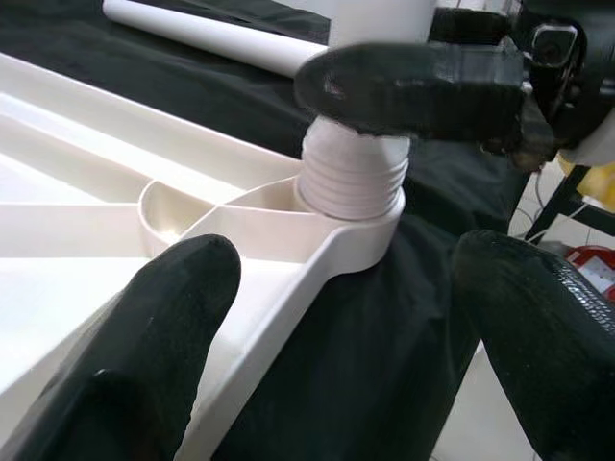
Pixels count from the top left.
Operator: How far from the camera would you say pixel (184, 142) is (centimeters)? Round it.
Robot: About 23 cm from the camera.
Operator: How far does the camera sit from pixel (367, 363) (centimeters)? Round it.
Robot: Roughly 17 cm.
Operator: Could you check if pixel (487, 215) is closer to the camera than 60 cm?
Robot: Yes.
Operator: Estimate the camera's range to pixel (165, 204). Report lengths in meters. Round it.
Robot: About 0.19 m.
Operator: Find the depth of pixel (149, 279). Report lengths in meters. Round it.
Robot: Depth: 0.07 m.
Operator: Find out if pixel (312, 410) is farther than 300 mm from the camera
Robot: No.
